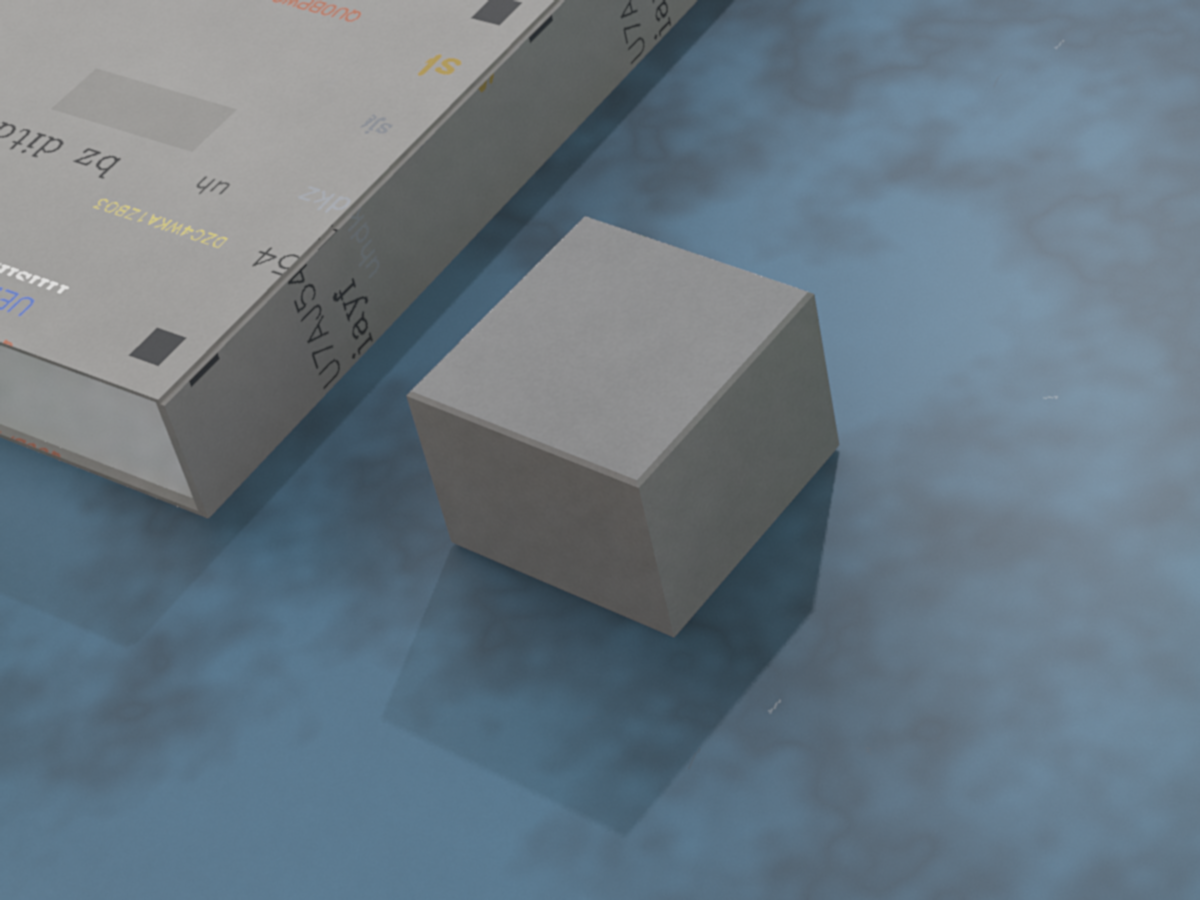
Of the block located at [628, 421] and pixel [337, 118], the one with the larger depth is pixel [337, 118].
Looking through the camera, pixel [683, 617] is about 44.0 centimeters away.
Pixel [483, 336] has a depth from the camera of 44.7 centimeters.
